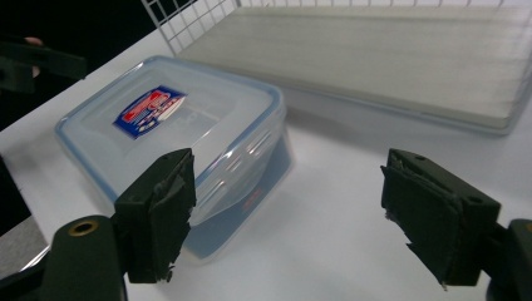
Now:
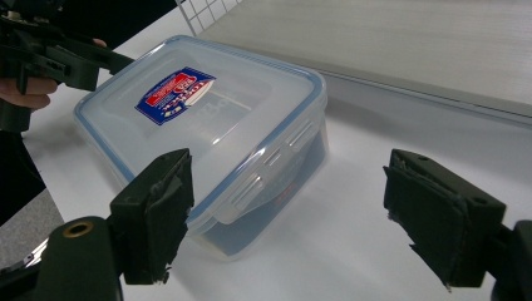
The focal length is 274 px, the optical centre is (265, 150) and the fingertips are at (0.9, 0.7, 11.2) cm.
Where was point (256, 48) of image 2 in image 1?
[231, 65]
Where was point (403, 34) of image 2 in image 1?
[360, 50]
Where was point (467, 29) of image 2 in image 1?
[415, 46]
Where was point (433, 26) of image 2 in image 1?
[386, 43]
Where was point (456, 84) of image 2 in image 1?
[404, 95]
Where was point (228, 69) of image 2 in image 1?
[199, 86]
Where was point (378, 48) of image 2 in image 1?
[337, 63]
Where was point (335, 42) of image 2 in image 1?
[300, 58]
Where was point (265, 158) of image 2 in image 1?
[227, 165]
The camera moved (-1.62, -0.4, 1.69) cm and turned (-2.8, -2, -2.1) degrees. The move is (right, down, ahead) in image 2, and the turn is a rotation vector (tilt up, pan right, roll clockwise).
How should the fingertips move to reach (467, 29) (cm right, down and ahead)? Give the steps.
In image 1: (415, 46)
Lens distortion: small
Without the rotation = (415, 46) rotated by (2.8, 2, 2.1) degrees = (435, 34)
Disparity in x = 435 - 467 = -32 px
Pixels from centre = 435 - 265 = 170 px
Depth = (focal length × move right - pixels from centre × move ahead) / disparity = (274 × (-1.62) - 170 × 1.69) / (-32) = (-443.88 - 287.3) / (-32) = -731.18 / (-32) = 22.8 cm
Right of the camera ≈ 17.0 cm
Down from the camera ≈ -10.2 cm
Offset = (right, down, depth) - fingertips = (17.0, -10.2, 22.8) - (0.9, 0.7, 11.2) = (16.1, -10.9, 11.6) cm
Would the fingertips close on that exact spot? no
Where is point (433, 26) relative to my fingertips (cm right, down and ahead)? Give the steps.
In image 1: (386, 43)
Lens distortion: small
Without the rotation = (386, 43) rotated by (2.8, 2, 2.1) degrees = (405, 30)
Disparity in x = 405 - 433 = -28 px
Pixels from centre = 405 - 265 = 140 px
Depth = (focal length × move right - pixels from centre × move ahead) / disparity = (274 × (-1.62) - 140 × 1.69) / (-28) = (-443.88 - 236.6) / (-28) = -680.48 / (-28) = 24.3 cm
Right of the camera ≈ 15.1 cm
Down from the camera ≈ -11.1 cm
Offset = (right, down, depth) - fingertips = (15.1, -11.1, 24.3) - (0.9, 0.7, 11.2) = (14.2, -11.8, 13.1) cm
Would the fingertips close on that exact spot? no
